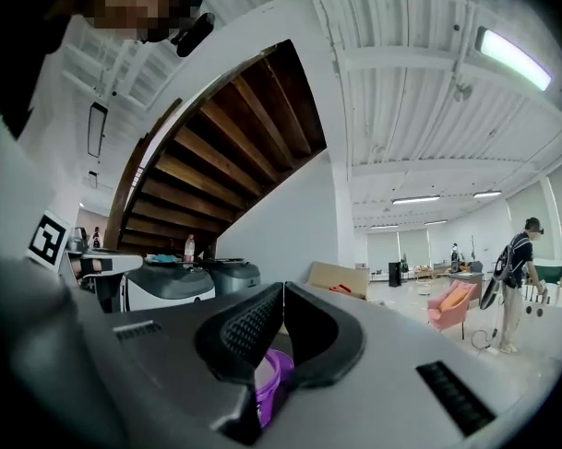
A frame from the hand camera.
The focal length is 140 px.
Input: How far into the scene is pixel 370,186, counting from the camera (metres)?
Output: 2.54 m
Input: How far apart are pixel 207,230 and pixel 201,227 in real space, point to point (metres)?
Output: 0.09 m
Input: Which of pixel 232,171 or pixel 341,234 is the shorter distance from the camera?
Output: pixel 232,171
